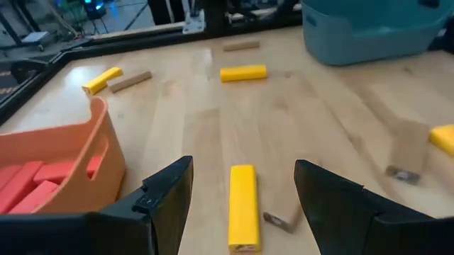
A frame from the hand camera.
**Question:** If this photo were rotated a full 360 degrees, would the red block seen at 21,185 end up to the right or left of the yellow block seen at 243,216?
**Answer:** Left

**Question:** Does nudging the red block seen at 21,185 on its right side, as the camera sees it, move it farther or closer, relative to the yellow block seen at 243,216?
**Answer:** Farther

